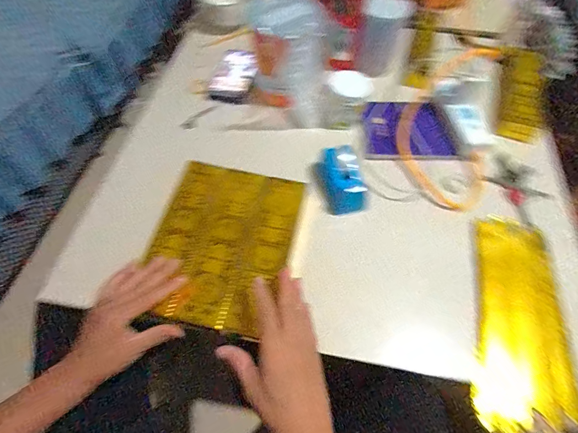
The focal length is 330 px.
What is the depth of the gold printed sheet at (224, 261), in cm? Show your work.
Edges: (238, 169), (202, 327)
True size parallel to the image plane ≈ 23.7 cm
Size in the image = √((238 − 202)² + (327 − 169)²) = 162 px
Distance from the camera = focal length × true size ÷ size in the image = 330 × 23.7 ÷ 162 = 48.3 cm
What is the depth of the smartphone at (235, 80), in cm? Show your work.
Edges: (245, 50), (222, 102)
True size parallel to the image plane ≈ 12.3 cm
Size in the image = √((245 − 222)² + (102 − 50)²) = 57 px
Distance from the camera = focal length × true size ÷ size in the image = 330 × 12.3 ÷ 57 = 71.2 cm
